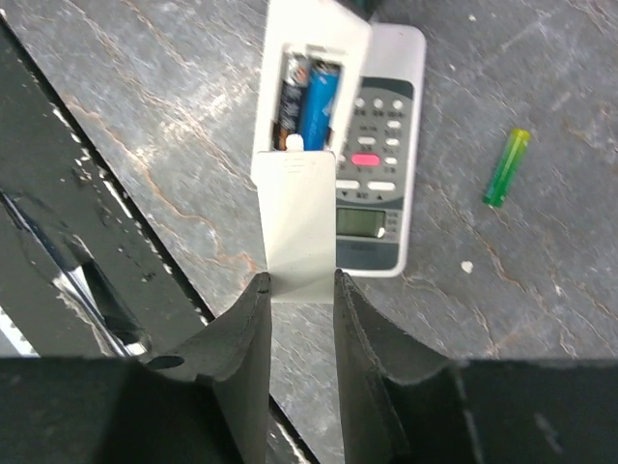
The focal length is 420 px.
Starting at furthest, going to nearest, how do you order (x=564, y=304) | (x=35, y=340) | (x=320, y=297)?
(x=35, y=340), (x=564, y=304), (x=320, y=297)

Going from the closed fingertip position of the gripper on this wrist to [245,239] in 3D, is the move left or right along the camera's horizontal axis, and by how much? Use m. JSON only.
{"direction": "left", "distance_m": 0.037}

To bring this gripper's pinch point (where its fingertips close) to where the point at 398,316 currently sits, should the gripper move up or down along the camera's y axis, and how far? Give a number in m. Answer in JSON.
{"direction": "down", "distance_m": 0.034}

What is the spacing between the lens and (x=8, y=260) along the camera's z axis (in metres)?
0.27

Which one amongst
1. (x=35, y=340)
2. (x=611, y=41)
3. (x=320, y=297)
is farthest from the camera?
(x=35, y=340)

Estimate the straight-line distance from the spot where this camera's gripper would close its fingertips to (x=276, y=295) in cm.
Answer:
1.2

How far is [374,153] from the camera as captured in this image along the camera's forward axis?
22.1cm

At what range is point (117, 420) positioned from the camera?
3.2 cm

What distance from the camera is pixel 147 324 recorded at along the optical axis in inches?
10.68

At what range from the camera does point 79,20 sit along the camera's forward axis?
0.776ft

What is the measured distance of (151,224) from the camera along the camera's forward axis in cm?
25.8

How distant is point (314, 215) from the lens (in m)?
0.14

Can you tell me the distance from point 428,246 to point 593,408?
0.725ft

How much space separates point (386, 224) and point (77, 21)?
21.1 cm

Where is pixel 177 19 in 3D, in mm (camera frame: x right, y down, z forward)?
(-74, -119, 232)

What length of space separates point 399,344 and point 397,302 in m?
0.18

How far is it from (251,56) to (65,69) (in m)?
0.11

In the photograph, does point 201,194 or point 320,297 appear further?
point 201,194

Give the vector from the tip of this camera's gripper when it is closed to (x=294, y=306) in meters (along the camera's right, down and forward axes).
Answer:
(-0.007, 0.029, 0.112)

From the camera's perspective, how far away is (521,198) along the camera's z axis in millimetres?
236

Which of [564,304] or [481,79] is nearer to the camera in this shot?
[481,79]

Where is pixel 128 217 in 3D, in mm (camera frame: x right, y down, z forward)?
(-112, -9, 258)

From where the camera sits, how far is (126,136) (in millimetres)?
248

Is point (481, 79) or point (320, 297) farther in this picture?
point (481, 79)

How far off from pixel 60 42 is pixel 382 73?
18.6cm

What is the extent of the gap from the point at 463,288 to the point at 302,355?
4.27 inches

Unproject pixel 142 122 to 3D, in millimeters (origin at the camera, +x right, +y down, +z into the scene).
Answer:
(-99, -65, 246)
